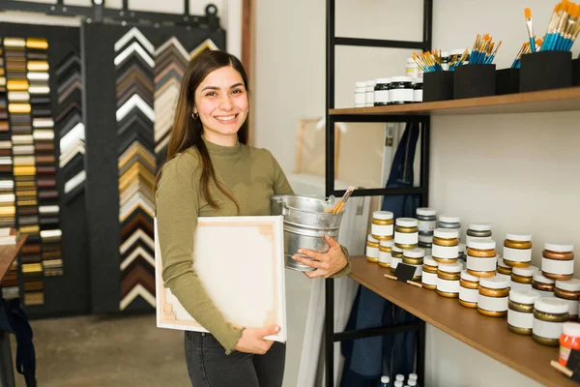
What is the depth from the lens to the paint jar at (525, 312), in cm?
119.2
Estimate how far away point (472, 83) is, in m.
1.22
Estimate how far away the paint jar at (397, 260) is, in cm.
169.9
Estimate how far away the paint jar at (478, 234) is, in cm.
153.9
